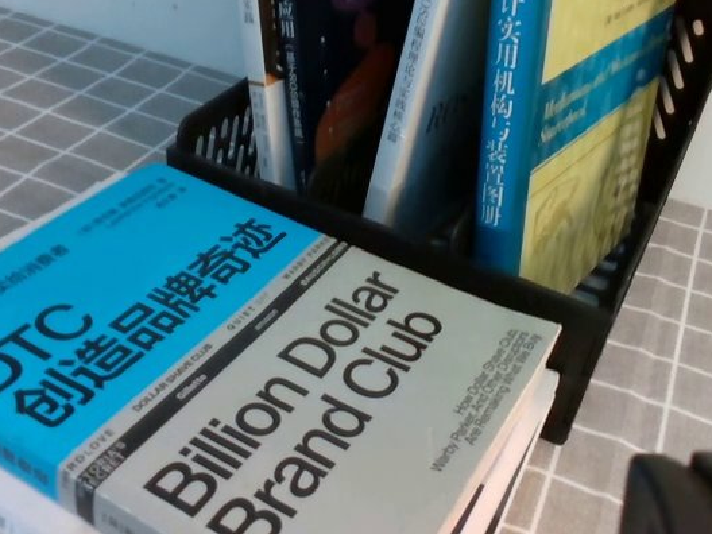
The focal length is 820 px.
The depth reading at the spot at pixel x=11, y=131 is 61.2 centimetres.
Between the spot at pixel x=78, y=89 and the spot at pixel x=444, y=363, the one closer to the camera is the spot at pixel x=444, y=363.
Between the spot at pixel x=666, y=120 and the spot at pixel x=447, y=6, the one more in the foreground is the spot at pixel x=447, y=6.
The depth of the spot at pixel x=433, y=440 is 31.0 centimetres.
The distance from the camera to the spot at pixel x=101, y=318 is 34.6 centimetres.
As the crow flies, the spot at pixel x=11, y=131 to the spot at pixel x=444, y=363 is 42.1 centimetres.
